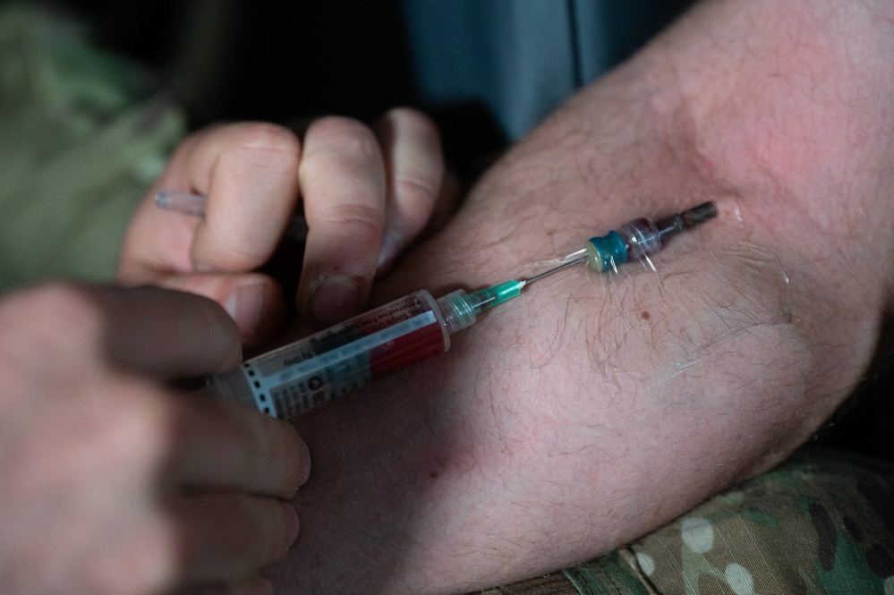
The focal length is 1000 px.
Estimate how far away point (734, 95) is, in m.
0.271
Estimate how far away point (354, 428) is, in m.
0.237
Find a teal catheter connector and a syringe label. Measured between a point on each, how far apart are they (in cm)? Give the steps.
Teal catheter connector: at (641, 238), depth ≈ 24.9 cm
Syringe label: at (334, 364), depth ≈ 22.4 cm
Difference in the image plane ≈ 7.9 cm
Depth difference = 24.9 − 22.4 = 2.5 cm
Total distance = √(difference in the image plane² + depth difference²) = √(7.9² + 2.5²) = 8.3 cm
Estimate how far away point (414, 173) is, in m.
0.290
